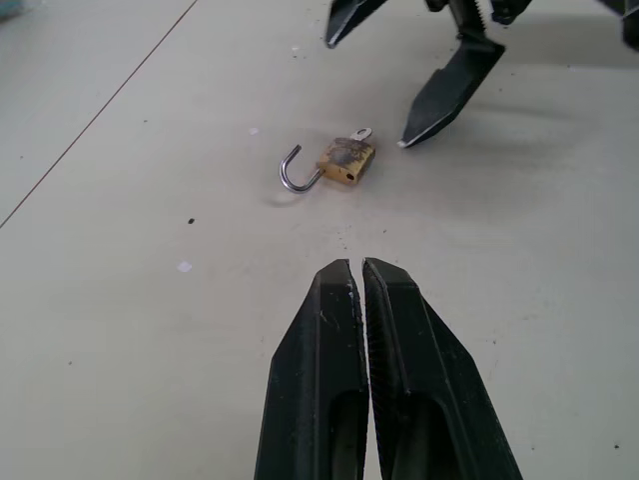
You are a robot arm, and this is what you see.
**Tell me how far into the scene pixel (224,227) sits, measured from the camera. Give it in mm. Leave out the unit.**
189

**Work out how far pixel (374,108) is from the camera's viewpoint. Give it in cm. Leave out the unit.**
23.5

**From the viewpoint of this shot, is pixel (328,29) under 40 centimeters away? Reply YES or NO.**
YES.

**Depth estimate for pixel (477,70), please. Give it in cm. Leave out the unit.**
20.1

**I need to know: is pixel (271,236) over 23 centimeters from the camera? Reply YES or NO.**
NO.

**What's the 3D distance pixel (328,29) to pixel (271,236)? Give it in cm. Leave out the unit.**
9.8

